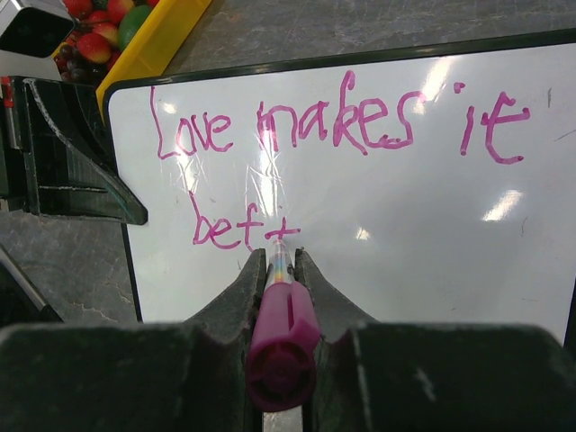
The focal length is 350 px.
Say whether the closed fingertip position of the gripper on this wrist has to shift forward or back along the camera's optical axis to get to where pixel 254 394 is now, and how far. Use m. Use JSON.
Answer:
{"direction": "back", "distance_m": 0.076}

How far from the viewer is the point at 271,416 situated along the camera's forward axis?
267mm

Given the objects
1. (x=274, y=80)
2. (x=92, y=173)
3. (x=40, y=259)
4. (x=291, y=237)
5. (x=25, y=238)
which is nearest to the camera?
(x=274, y=80)

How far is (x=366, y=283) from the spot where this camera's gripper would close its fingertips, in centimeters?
7.7

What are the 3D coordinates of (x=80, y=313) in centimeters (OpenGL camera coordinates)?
(-22.7, -10.7, -38.4)

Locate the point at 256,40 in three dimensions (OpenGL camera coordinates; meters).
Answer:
(-0.037, 0.225, -0.445)

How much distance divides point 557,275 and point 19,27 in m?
0.353

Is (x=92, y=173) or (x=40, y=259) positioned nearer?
(x=92, y=173)

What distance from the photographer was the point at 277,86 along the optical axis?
0.198 meters

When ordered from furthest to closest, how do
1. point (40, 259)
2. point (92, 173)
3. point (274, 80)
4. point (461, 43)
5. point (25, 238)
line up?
1. point (25, 238)
2. point (40, 259)
3. point (92, 173)
4. point (274, 80)
5. point (461, 43)

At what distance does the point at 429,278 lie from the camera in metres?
0.188

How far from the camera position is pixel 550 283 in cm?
16.5

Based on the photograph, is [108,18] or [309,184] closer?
[309,184]

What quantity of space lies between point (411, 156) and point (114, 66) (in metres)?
0.405

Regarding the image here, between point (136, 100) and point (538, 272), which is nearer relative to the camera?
point (538, 272)

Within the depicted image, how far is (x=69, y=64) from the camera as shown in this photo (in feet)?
1.548

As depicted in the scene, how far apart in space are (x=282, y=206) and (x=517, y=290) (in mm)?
131

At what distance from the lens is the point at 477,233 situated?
173 mm

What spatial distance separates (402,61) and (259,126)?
0.279 ft

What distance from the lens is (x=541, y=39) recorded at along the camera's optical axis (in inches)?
5.76

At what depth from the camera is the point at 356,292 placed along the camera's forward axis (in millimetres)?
209

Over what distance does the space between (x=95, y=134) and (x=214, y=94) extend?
12.3 centimetres

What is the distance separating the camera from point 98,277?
0.394m

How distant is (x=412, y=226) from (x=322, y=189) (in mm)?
53

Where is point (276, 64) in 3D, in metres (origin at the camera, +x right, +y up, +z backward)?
(-0.005, 0.085, -0.196)

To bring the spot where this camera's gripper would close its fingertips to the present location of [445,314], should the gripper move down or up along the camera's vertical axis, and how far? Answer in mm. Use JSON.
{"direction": "down", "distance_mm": 35}

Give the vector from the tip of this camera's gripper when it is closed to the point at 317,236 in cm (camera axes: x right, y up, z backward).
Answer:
(2.1, 0.6, -6.1)
